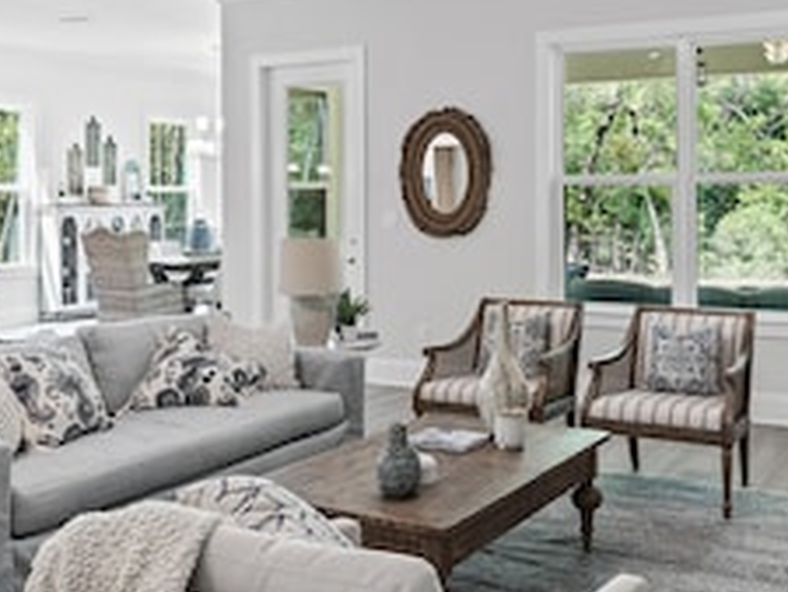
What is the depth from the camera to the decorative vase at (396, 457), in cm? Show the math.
Opposite edges: (399, 422), (398, 502)
Actual size across the view: about 24.8 cm
Apparent size = sqrt((399 - 398)^2 + (502 - 422)^2) = 80 px
Focal length: about 1050 px
Depth = focal length * actual size / apparent size = 1050 * 24.8 / 80 = 325.5 cm
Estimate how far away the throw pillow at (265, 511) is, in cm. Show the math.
Opposite edges: (173, 492), (360, 538)
Actual size across the view: about 36.4 cm
Apparent size = sqrt((360 - 173)^2 + (538 - 492)^2) = 193 px
Depth = focal length * actual size / apparent size = 1050 * 36.4 / 193 = 198.0 cm
